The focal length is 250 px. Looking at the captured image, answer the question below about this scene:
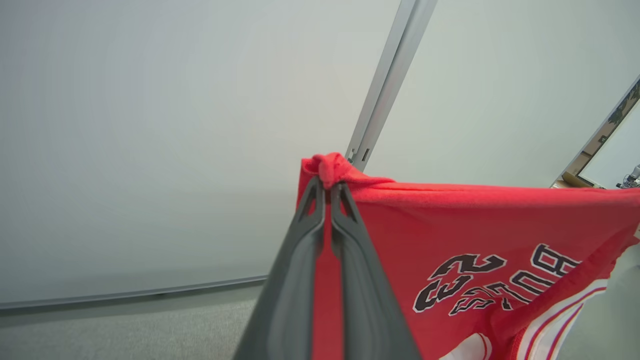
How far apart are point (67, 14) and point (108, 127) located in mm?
121

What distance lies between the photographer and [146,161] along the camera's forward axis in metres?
0.333

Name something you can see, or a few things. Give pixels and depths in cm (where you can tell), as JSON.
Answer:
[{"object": "white wall", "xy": [124, 125], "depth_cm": 29.1}, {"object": "grey metal rail", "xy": [389, 75]}]

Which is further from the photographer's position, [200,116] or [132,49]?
[200,116]

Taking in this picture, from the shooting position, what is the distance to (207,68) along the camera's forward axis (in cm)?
30.6

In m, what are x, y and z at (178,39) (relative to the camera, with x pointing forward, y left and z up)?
(0.269, 0.161, 0.151)

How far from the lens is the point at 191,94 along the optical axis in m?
0.314

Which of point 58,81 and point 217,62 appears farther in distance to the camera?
point 217,62

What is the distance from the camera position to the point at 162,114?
0.307m

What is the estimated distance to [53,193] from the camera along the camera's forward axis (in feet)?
0.945

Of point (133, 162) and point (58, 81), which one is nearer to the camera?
point (58, 81)

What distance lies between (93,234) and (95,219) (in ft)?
0.125

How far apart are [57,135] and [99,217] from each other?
5.74 inches

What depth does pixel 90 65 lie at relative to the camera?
238 mm

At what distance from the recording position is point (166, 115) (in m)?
0.310

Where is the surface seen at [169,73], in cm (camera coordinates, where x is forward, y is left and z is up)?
(28.5, 18.0, 11.8)

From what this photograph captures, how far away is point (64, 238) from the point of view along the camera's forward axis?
1.114 feet
